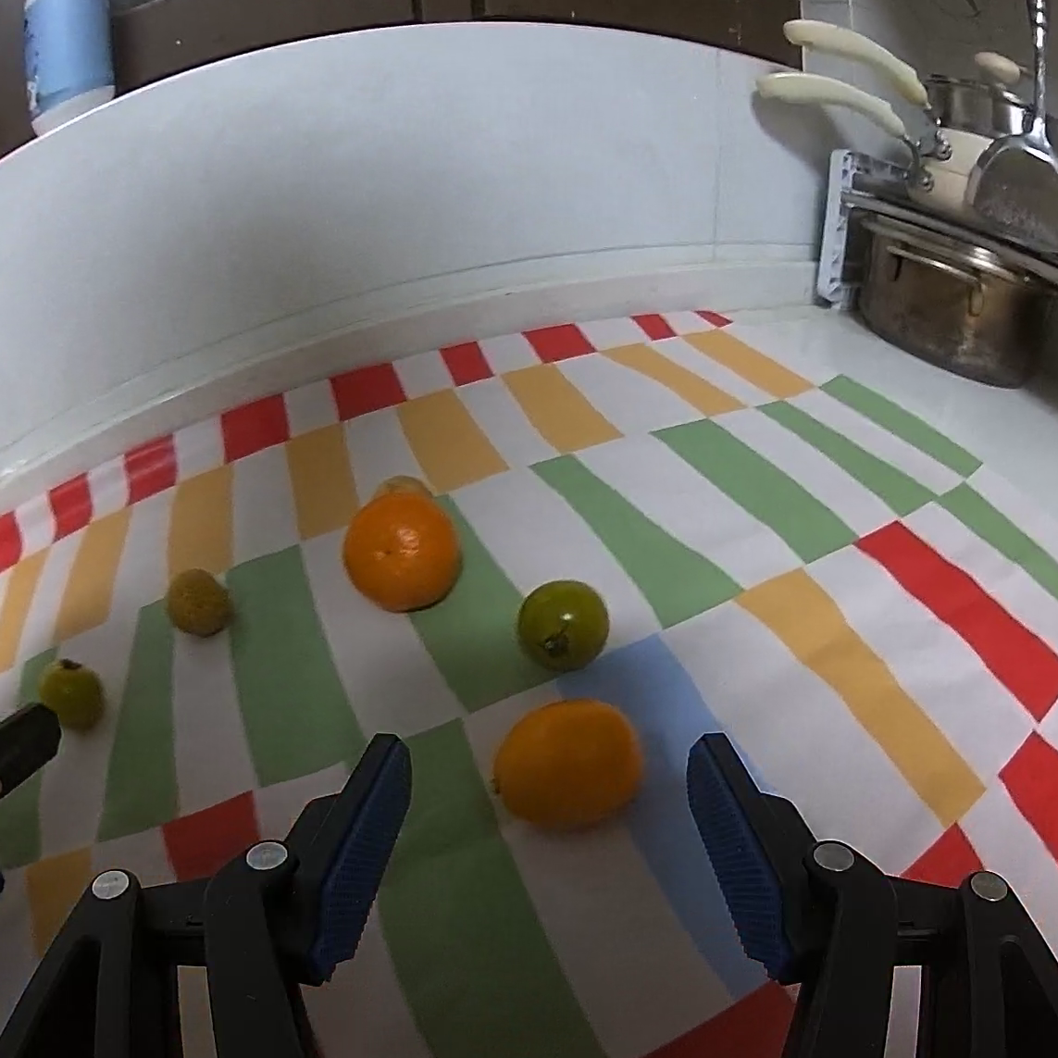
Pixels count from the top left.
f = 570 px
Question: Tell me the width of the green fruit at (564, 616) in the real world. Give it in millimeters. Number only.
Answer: 27

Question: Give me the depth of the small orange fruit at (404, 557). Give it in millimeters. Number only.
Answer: 182

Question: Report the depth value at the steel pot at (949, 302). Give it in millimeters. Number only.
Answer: 333

